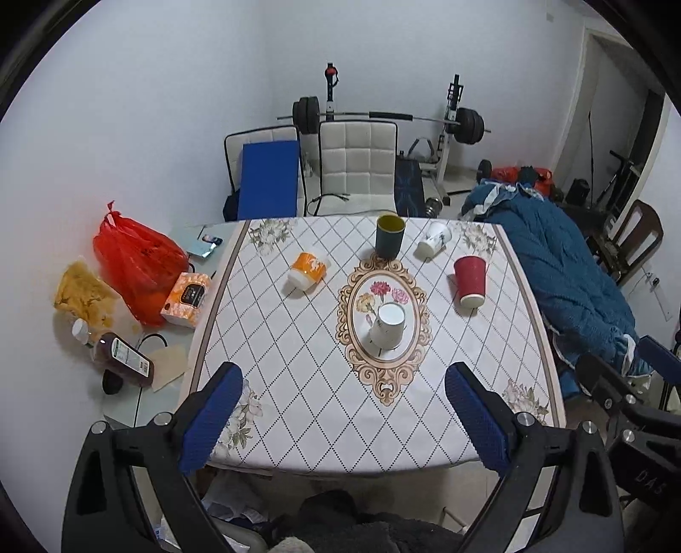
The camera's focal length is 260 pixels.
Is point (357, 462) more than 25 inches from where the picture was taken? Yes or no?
no

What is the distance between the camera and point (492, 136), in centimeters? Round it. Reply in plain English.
Point (492, 136) appears at a camera distance of 191 centimeters.

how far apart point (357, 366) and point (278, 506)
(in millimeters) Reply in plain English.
The distance of point (357, 366) from point (278, 506) is about 902 millimeters.

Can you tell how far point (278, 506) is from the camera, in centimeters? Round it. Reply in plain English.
Along the camera's viewing axis, point (278, 506) is 82 centimeters out.

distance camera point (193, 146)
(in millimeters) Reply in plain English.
Point (193, 146) is at a depth of 830 millimeters.

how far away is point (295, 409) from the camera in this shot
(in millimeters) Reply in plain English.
The distance between the lens and point (295, 409) is 459 millimeters.

